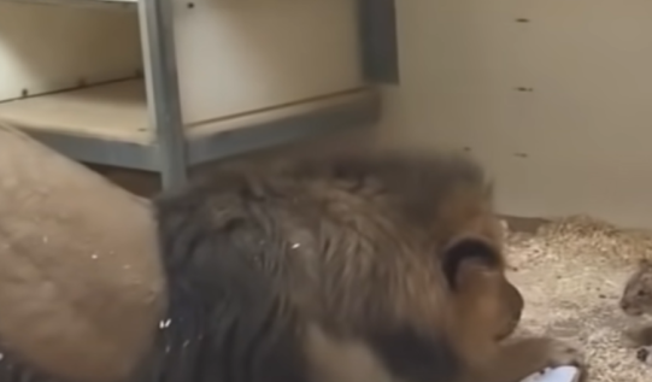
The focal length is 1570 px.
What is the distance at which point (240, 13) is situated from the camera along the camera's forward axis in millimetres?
3164

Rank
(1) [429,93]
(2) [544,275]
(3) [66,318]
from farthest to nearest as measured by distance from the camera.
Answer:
(1) [429,93]
(2) [544,275]
(3) [66,318]

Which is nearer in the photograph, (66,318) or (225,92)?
(66,318)

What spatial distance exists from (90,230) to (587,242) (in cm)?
133

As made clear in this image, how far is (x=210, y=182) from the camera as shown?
2.26 meters

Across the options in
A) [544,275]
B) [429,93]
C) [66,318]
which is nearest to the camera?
[66,318]

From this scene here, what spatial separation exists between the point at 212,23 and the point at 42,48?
60cm

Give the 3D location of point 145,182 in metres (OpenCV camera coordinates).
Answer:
(-0.38, -0.02, 3.33)

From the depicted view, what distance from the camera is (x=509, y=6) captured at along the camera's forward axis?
334 cm

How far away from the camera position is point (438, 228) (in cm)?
223

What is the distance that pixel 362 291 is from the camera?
2.14 m

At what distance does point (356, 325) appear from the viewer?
2.13 meters

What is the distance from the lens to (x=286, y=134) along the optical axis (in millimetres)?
3236

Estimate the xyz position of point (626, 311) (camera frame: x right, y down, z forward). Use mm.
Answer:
(489, 196, 2563)

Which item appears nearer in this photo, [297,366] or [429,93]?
[297,366]

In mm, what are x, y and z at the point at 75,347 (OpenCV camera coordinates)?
(-342, 214, 2133)

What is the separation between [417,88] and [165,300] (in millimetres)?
1491

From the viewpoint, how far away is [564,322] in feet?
8.86

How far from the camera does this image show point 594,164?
10.8 ft

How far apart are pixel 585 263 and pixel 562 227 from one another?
0.78 ft

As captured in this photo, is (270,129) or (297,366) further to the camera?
(270,129)

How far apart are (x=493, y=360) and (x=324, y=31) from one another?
129 centimetres

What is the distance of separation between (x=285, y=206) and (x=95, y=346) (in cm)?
33
